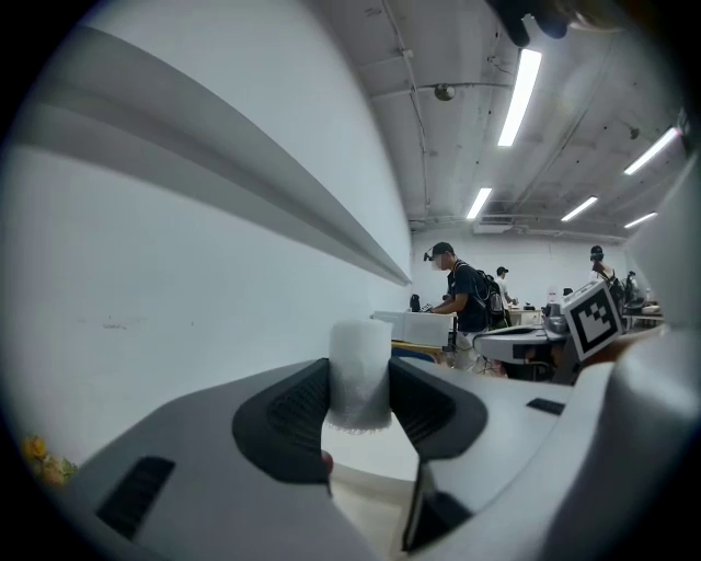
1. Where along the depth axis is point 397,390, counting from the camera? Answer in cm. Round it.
Maybe 10 centimeters.
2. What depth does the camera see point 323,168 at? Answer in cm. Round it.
Somewhere near 50 centimeters.
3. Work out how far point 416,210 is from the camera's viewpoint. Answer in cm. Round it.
I'd estimate 352 centimeters.
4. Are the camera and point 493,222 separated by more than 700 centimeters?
no
